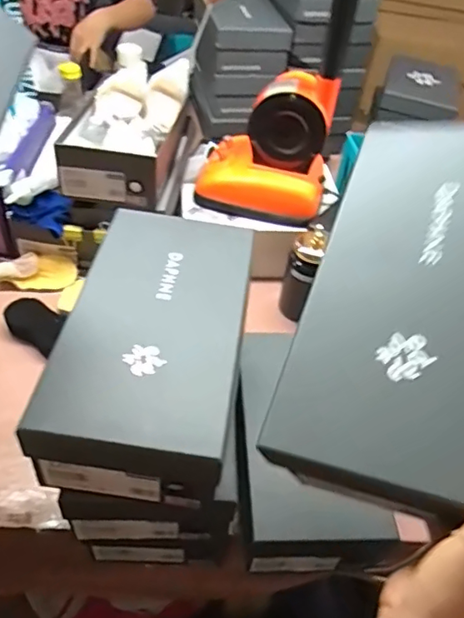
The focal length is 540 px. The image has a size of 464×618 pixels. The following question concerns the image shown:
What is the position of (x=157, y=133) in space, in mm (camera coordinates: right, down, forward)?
(-121, -283, 879)

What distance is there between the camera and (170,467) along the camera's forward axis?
0.424m

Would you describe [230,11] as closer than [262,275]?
No

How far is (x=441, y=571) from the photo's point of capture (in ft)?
0.934

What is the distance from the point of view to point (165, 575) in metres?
0.658

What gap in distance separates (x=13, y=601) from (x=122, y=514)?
0.852m

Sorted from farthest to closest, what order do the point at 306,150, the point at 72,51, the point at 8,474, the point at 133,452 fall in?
the point at 72,51 > the point at 306,150 > the point at 8,474 > the point at 133,452

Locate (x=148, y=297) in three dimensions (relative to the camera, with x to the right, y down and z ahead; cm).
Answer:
(-8.1, -1.1, 52.4)

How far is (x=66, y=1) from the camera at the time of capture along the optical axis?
150.5cm

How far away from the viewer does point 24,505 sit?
65.6 cm

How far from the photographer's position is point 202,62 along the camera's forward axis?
4.181 feet

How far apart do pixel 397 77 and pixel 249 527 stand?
1.313 meters

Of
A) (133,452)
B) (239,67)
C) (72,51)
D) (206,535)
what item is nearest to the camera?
(133,452)

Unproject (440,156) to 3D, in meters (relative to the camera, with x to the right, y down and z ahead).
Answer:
(0.176, -0.129, 0.460)

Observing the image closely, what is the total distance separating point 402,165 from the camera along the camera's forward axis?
47.1 cm

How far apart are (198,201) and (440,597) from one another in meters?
0.772

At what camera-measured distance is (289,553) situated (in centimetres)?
58.4

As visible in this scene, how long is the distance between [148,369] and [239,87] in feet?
3.056

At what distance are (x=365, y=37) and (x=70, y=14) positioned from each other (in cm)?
88.3

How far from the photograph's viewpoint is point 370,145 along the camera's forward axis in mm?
472

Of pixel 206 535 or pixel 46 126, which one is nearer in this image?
pixel 206 535

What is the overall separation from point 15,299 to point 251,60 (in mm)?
713

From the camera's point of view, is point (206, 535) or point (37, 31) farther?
point (37, 31)
